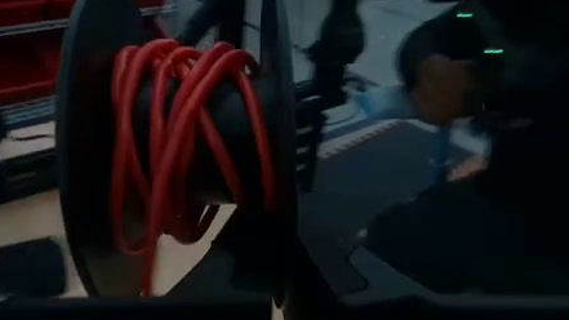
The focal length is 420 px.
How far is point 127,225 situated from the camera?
4.20 inches

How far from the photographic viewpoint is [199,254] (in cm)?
48.3

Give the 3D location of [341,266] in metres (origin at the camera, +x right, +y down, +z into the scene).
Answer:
(0.009, 0.017, 0.069)

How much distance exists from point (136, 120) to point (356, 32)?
69.6 cm

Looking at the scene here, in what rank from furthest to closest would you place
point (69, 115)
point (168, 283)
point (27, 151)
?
point (27, 151) → point (168, 283) → point (69, 115)

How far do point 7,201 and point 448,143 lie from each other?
2.974 feet

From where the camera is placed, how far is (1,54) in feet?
5.363

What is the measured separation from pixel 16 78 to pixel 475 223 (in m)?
1.782

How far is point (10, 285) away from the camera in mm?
200

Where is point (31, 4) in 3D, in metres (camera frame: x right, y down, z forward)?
(-1.002, -0.617, 1.519)

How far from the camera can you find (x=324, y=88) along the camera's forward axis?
81.1cm

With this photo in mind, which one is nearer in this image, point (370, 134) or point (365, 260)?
point (365, 260)

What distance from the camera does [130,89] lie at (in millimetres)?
103

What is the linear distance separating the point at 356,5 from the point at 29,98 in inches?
60.35

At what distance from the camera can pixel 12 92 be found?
1.598 metres

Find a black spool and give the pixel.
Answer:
[101,150]

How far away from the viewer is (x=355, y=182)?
1901 millimetres

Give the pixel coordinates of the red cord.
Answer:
(183, 137)

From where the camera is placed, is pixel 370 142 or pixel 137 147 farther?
pixel 370 142
